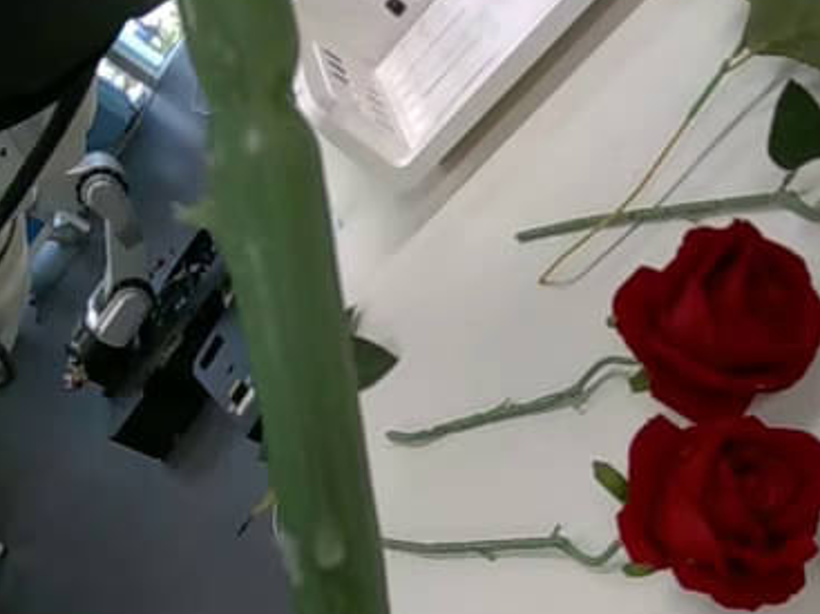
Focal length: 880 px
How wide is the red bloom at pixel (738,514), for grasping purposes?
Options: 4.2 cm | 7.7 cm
7.7 cm
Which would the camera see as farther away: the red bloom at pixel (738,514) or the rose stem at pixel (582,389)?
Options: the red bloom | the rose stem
the rose stem
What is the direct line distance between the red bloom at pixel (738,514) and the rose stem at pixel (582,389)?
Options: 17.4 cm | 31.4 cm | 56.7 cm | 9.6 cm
17.4 cm
